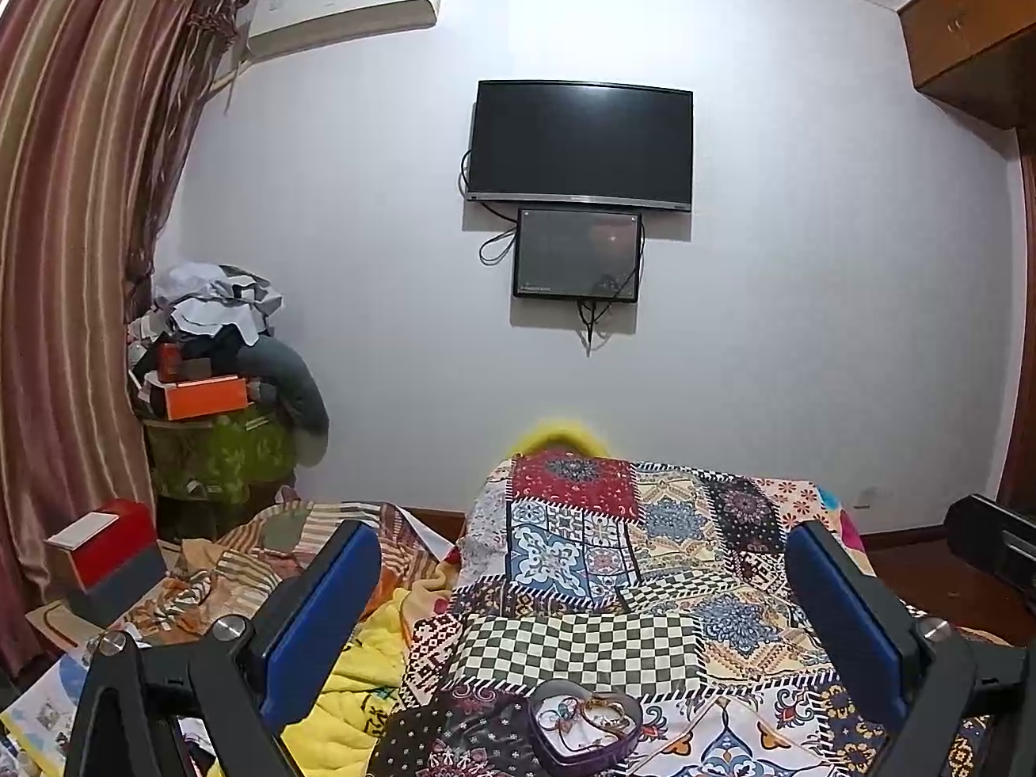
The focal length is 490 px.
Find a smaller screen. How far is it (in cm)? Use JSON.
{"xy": [577, 255], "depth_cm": 148.1}
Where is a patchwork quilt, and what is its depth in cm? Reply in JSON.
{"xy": [660, 590], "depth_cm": 65.1}
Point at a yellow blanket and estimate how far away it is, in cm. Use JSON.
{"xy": [343, 685], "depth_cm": 40.8}
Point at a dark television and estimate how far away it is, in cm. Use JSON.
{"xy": [581, 146], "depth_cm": 143.2}
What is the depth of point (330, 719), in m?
0.362
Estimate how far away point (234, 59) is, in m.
1.342
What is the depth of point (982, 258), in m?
1.583
